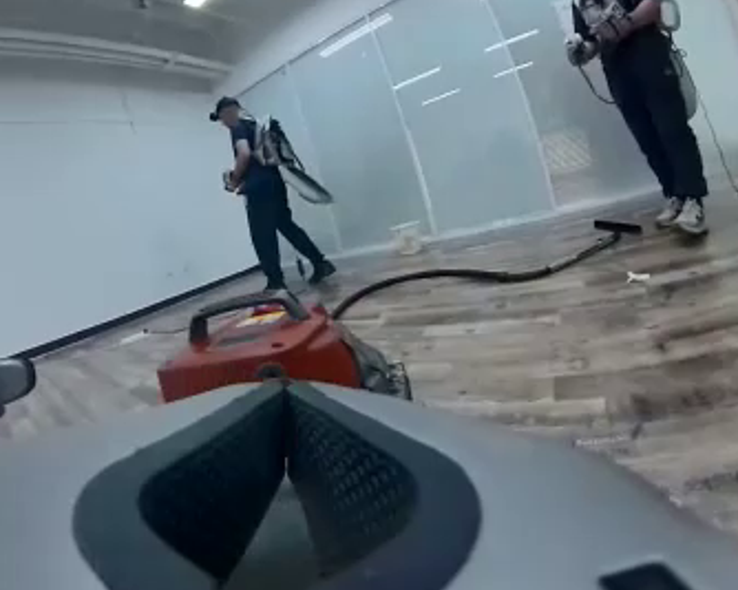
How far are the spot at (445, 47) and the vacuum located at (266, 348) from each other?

about 10.6 feet

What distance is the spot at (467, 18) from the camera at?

about 7.7 feet

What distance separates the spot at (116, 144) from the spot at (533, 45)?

about 13.4 feet

